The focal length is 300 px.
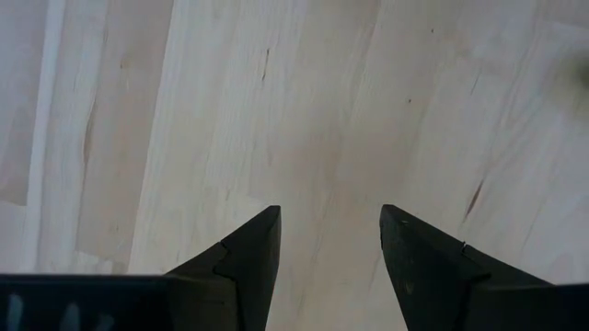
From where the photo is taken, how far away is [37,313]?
36 millimetres

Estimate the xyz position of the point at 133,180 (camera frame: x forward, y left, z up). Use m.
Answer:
(0.228, 0.125, -0.009)

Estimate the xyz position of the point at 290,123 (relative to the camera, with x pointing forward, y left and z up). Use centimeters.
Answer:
(21.2, 0.5, 3.2)

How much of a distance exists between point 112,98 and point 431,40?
9.06 inches

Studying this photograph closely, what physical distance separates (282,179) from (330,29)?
109 mm

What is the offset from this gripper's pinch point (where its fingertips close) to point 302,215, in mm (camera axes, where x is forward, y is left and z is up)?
(110, 6, -15)

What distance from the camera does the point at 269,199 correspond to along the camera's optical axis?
0.220 m

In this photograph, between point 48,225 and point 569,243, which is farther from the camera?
point 48,225

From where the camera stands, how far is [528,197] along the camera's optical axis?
20.3 cm

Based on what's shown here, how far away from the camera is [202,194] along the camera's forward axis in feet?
0.735

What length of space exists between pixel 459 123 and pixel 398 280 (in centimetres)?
16.0

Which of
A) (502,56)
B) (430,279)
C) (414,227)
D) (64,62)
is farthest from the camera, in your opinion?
(64,62)

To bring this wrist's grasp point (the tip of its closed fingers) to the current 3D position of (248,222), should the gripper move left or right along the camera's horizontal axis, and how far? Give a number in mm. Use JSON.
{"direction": "left", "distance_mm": 25}

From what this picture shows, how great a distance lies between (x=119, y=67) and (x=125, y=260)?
150 millimetres

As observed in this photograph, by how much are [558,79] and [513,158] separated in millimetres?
57

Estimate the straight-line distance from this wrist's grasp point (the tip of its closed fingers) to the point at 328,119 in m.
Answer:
0.113

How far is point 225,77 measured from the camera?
211 mm

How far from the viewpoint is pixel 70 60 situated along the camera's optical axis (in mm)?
219

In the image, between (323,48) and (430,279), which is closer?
(430,279)

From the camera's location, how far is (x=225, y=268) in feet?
0.205

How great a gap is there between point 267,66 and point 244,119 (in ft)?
0.131

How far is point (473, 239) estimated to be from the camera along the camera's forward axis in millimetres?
210

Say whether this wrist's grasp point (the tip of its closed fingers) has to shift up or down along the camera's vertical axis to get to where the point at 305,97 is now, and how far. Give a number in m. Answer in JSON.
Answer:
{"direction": "up", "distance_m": 0.069}

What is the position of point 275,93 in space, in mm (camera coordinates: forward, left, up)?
(210, 15, 53)

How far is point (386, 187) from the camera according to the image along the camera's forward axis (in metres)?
0.211

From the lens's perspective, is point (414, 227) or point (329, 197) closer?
point (414, 227)

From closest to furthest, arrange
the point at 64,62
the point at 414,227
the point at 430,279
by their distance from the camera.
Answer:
1. the point at 430,279
2. the point at 414,227
3. the point at 64,62
